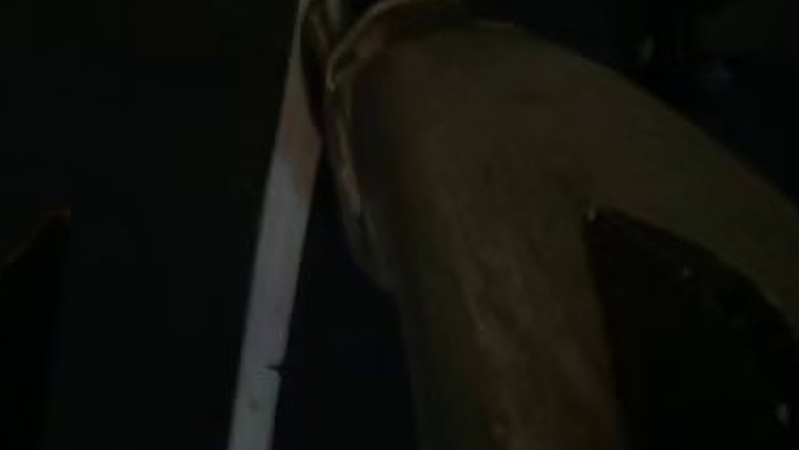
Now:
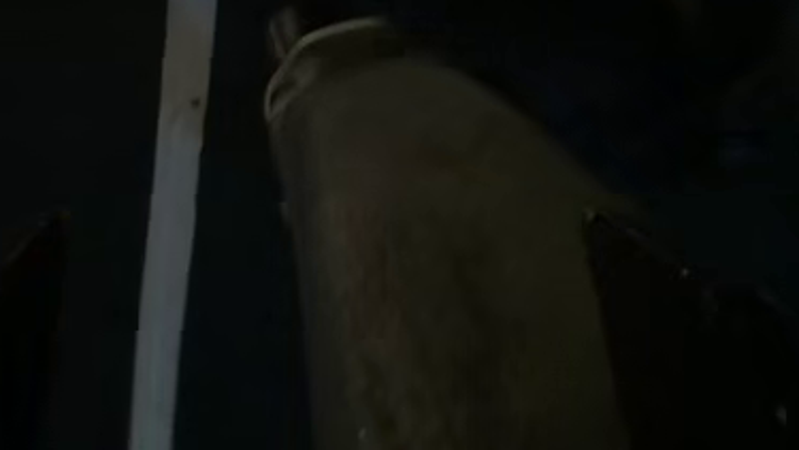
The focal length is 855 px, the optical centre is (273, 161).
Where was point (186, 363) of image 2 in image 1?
[309, 273]
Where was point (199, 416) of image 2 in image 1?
[319, 329]
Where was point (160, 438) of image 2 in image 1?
[278, 351]
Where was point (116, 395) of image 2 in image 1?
[236, 306]
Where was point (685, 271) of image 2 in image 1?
on the gripper
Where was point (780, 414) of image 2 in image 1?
on the gripper
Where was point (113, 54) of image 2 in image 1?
out of view
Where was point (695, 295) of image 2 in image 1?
on the gripper
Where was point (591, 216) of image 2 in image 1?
on the gripper
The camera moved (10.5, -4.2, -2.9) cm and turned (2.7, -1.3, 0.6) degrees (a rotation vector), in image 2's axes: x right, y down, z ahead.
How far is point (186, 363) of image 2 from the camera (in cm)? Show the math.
Match in image 1: (309, 273)
Lens distortion: small
With the camera's turn undone = (309, 273) rotated by (-2.7, 1.3, -0.6) degrees = (330, 314)
Parallax in x = 330 - 186 = 144 px
Pixels from centre = 330 - 273 = 57 px
Depth = (focal length * move right - pixels from centre * move ahead) / parallax = (855 * 10.5 - 57 * (-2.9)) / 144 = (8977.5 - (-165.3)) / 144 = 9142.8 / 144 = 63.5 cm
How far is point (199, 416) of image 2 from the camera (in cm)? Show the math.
Match in image 1: (319, 329)
Lens distortion: small
With the camera's turn undone = (319, 329) rotated by (-2.7, 1.3, -0.6) degrees = (341, 371)
Parallax in x = 341 - 199 = 142 px
Pixels from centre = 341 - 273 = 68 px
Depth = (focal length * move right - pixels from centre * move ahead) / parallax = (855 * 10.5 - 68 * (-2.9)) / 142 = (8977.5 - (-197.2)) / 142 = 9174.7 / 142 = 64.6 cm
